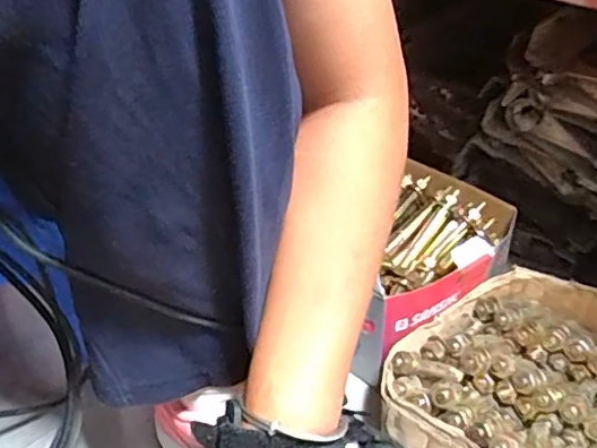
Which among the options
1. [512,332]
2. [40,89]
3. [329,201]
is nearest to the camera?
[40,89]

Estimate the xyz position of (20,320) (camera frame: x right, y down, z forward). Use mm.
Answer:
(-262, 92, 596)

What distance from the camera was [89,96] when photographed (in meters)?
0.21

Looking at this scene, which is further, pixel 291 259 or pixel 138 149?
pixel 291 259

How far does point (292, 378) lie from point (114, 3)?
0.19 metres

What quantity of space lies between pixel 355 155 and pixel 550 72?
245mm

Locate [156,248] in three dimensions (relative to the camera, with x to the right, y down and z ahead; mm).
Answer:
(-63, 11, 279)

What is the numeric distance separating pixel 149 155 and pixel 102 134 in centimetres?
2.2

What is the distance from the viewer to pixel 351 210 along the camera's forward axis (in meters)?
0.32

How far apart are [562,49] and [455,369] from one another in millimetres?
263

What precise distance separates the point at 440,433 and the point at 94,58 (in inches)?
13.20

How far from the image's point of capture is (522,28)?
1.743 ft

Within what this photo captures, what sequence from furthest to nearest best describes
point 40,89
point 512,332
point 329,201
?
point 512,332 → point 329,201 → point 40,89

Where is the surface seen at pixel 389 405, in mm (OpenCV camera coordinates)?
(64, 129, 451)

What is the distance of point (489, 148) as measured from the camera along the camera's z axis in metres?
0.61

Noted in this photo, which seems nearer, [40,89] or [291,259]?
[40,89]

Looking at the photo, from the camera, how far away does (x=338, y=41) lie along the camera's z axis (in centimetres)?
29.1

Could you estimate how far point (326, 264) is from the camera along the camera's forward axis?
1.026ft

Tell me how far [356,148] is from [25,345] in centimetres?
40.8

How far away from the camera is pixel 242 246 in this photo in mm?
278

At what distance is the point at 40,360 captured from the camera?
1.843 feet

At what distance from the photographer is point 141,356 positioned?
355 mm
